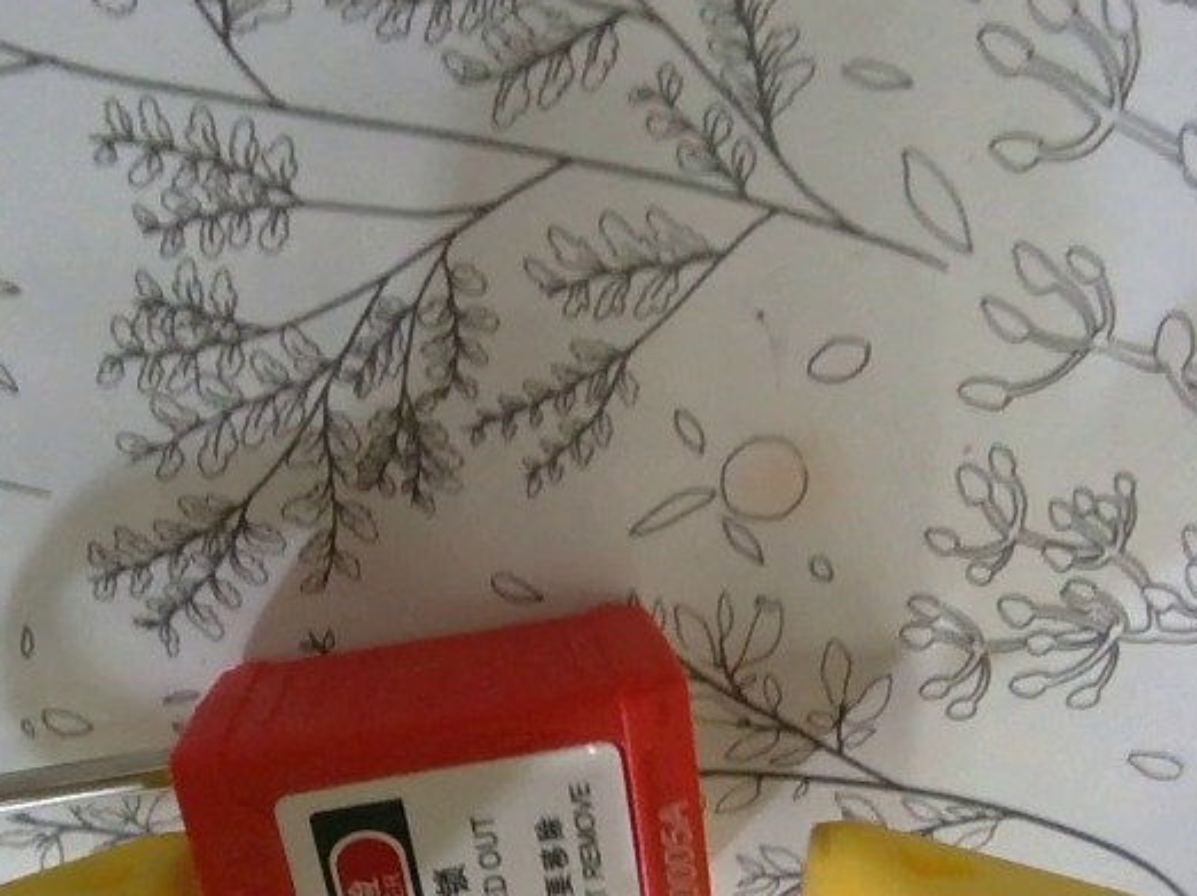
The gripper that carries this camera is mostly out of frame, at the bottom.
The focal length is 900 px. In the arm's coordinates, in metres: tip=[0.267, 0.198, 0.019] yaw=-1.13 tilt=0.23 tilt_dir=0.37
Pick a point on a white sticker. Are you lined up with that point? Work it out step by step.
White sticker: at (475, 885)
Going straight down, the gripper lands at: (515, 869)
Offset right in the image ≈ -0.004 m
Offset up in the image ≈ 0.006 m
Image right, in the arm's axes = (cos(yaw), sin(yaw)) = (cos(-1.13), sin(-1.13)) = (0.427, -0.904)
Image up, in the arm's axes = (-sin(yaw), cos(yaw)) = (0.904, 0.427)
Move = offset right × image right + offset up × image up = -0.004 × (0.427, -0.904) + 0.006 × (0.904, 0.427) = (0.004, 0.006) m
Goal = tip + move = (0.267, 0.198) + (0.004, 0.006) = (0.271, 0.204) m
Length of the move = √(0.004² + 0.006²) = 0.007 m
Lined up (within 0.02 m)? 0.007 < 0.02, so yes
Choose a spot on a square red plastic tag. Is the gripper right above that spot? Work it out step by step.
Square red plastic tag: at (452, 736)
Going straight down, the gripper lands at: (515, 869)
Offset right in the image ≈ -0.005 m
Offset up in the image ≈ 0.020 m
Image right, in the arm's axes = (cos(yaw), sin(yaw)) = (cos(-1.13), sin(-1.13)) = (0.427, -0.904)
Image up, in the arm's axes = (-sin(yaw), cos(yaw)) = (0.904, 0.427)
Move = offset right × image right + offset up × image up = -0.005 × (0.427, -0.904) + 0.020 × (0.904, 0.427) = (0.016, 0.013) m
Goal = tip + move = (0.267, 0.198) + (0.016, 0.013) = (0.283, 0.211) m
Length of the move = √(0.016² + 0.013²) = 0.021 m
Lined up (within 0.02 m)? 0.021 ≥ 0.02, so no
